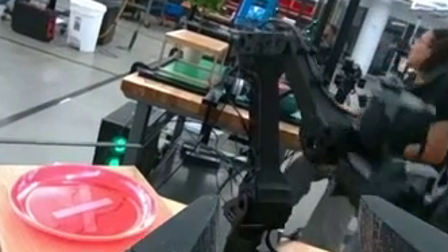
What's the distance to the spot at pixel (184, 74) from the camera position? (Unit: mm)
2110
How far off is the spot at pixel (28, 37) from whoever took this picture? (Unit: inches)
212.3
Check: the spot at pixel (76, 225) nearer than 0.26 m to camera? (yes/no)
no
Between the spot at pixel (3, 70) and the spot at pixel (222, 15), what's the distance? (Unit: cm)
262.1
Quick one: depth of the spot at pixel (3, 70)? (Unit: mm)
4129
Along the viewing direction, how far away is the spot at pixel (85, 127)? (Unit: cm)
343.0
